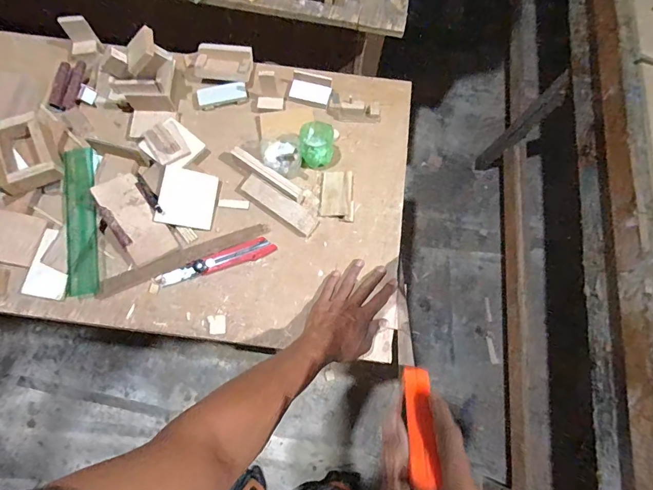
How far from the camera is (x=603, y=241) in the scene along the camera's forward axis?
831 millimetres

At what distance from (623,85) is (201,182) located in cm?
85.5

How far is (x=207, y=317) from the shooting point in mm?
607

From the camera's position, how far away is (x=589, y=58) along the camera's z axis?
94.7 centimetres

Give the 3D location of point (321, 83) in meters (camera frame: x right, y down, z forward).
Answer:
(-0.010, -0.297, 0.721)

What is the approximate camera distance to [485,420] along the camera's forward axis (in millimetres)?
1296

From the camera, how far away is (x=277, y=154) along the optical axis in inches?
26.26

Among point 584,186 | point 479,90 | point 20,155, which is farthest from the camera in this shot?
point 479,90

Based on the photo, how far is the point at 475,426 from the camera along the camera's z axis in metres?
1.305

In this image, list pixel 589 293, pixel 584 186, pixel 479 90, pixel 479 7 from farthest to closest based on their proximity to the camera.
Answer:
pixel 479 90, pixel 479 7, pixel 584 186, pixel 589 293

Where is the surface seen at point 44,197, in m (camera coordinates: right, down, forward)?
(-0.466, -0.078, 0.646)

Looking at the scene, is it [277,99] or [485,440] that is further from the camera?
[485,440]

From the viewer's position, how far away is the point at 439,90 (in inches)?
63.75

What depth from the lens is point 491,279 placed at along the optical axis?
1.421 metres

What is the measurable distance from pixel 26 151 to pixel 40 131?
0.131ft

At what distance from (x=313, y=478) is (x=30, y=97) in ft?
4.073

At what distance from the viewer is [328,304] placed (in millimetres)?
602

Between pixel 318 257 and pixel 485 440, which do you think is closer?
pixel 318 257

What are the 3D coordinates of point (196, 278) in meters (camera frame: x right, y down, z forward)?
(-0.206, 0.053, 0.619)

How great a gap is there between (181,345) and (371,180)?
0.973 meters

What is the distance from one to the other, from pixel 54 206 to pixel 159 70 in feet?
0.941

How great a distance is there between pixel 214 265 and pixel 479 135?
53.78 inches

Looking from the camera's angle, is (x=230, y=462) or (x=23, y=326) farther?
(x=23, y=326)
